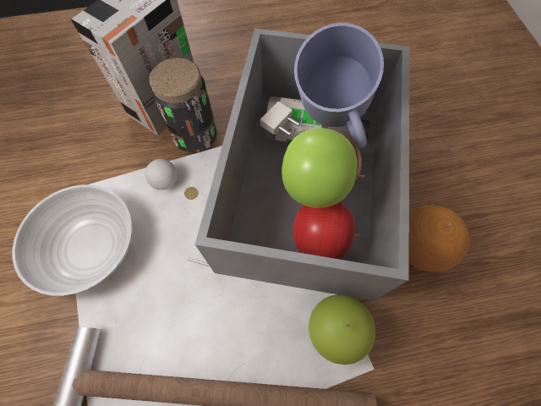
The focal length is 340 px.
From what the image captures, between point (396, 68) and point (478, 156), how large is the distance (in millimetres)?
189

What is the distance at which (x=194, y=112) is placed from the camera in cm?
42.8

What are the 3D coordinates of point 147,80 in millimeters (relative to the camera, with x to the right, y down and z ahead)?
(-160, -159, 438)

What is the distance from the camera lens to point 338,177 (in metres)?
0.32

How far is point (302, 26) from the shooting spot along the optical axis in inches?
24.35

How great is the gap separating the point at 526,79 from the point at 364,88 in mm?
353

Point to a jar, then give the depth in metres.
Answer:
(183, 103), 0.410 metres

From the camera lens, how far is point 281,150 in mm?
503

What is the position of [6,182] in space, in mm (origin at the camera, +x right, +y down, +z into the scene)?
(-381, -30, 487)

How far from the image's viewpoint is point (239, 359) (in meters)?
0.39

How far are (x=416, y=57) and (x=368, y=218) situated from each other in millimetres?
324

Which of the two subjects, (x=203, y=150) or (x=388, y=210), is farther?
(x=203, y=150)

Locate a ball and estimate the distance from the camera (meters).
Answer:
(161, 174), 0.445 meters

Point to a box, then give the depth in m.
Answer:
[133,49], 0.395 m

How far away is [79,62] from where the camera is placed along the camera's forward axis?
0.58 m

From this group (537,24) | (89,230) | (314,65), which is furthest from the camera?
(537,24)

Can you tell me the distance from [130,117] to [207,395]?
412 mm

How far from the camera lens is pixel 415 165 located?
1.623 ft

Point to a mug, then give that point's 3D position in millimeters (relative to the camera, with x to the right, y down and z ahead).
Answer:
(339, 76), at (85, -155, 414)

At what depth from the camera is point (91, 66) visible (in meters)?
0.58

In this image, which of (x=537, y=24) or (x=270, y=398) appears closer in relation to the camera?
(x=270, y=398)
